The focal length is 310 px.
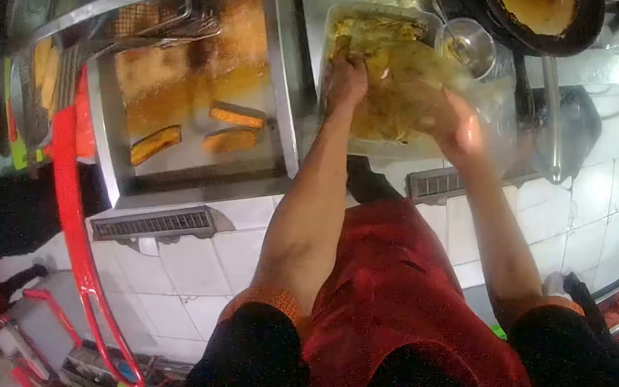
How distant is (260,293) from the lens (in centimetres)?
27.5

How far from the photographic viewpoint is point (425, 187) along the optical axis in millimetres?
1349

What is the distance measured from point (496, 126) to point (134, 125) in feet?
2.136

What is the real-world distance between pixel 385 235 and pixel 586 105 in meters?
0.876

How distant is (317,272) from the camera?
0.321 metres

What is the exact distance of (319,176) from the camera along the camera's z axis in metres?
0.378

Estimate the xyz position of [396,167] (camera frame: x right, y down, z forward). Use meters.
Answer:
(0.382, -0.111, 1.296)

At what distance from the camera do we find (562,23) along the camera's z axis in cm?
36.0

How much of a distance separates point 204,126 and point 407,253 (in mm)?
410

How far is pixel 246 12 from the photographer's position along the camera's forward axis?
17.51 inches

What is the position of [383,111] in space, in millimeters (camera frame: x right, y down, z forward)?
(137, -153, 546)

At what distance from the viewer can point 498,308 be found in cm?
36.1

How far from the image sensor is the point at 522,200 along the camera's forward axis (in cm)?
131.7

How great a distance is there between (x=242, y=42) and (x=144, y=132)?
26.7 cm

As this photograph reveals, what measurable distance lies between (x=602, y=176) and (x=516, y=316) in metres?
1.758

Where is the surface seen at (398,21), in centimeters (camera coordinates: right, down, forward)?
(17.2, -35.3, 53.3)

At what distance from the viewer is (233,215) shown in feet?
4.786

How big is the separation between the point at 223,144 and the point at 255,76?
0.125 m
